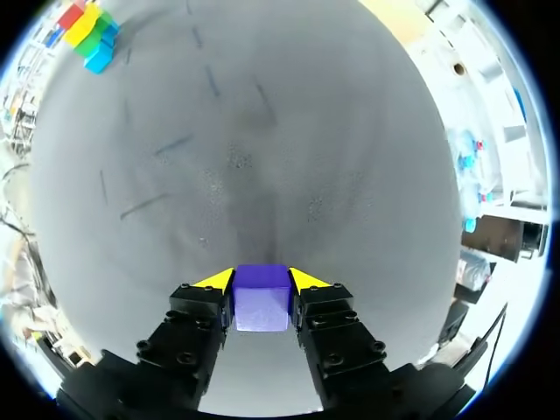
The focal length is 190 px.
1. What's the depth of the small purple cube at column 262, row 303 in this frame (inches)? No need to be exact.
Estimated at 3 in.
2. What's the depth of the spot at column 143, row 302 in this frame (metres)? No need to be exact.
Maybe 0.13 m.
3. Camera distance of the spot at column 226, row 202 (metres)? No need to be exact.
Maybe 0.12 m.
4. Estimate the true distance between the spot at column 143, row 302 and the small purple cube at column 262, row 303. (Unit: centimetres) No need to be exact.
Somewhere around 14 cm.
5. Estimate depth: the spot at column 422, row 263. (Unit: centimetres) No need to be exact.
About 12 cm from the camera.
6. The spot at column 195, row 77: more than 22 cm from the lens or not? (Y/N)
N
